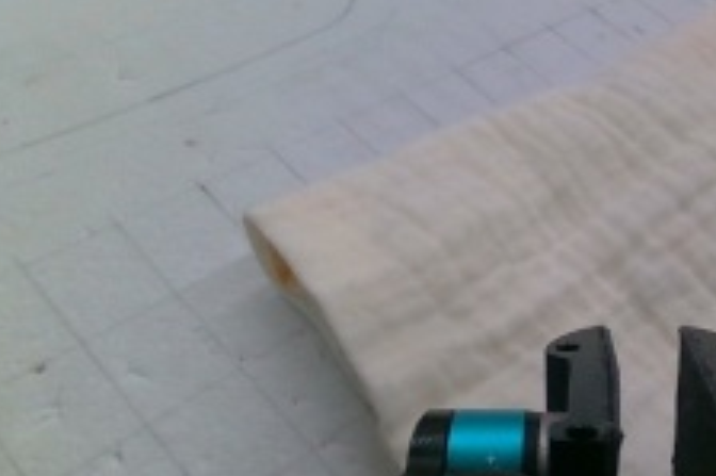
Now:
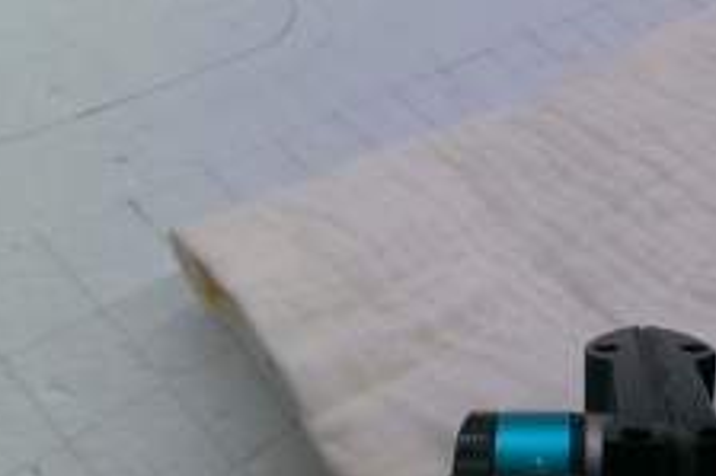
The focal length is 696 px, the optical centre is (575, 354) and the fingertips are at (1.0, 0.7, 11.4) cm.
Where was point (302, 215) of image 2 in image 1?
[370, 196]
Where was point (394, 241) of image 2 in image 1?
[463, 231]
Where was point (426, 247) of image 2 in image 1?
[494, 237]
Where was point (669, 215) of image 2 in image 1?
out of view
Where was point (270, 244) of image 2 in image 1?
[338, 229]
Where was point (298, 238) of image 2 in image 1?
[367, 224]
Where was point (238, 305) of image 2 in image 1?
[307, 289]
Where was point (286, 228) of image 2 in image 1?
[355, 214]
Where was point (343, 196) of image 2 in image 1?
[411, 180]
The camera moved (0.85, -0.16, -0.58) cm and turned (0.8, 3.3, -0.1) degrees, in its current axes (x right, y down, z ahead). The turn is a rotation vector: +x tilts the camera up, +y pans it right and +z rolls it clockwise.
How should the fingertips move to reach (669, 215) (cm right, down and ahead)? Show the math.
Same point in image 1: out of view, so can't triangulate
Depth by eye ≈ 19.7 cm
Right of the camera = (x - centre x) × depth / focal length = (669 - 575) × 19.7 / 696 = 2.7 cm
Down from the camera = (y - centre y) × depth / focal length = (215 - 354) × 19.7 / 696 = -3.9 cm
From the fingertips = (right, down, depth) - fingertips = (2.7, -3.9, 19.7) - (1.0, 0.7, 11.4) = (1.7, -4.6, 8.3) cm
If I closed now, would that point be between the fingertips? no
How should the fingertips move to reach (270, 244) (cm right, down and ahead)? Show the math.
Same point in image 1: (338, 229)
Lens distortion: small, but the point shifts too little to triangulate reliably
Depth by eye ≈ 15.5 cm
Right of the camera = (x - centre x) × depth / focal length = (270 - 575) × 15.5 / 696 = -6.8 cm
Down from the camera = (y - centre y) × depth / focal length = (244 - 354) × 15.5 / 696 = -2.4 cm
From the fingertips = (right, down, depth) - fingertips = (-6.8, -2.4, 15.5) - (1.0, 0.7, 11.4) = (-7.8, -3.1, 4.1) cm
If I closed now, would that point be between the fingertips? no
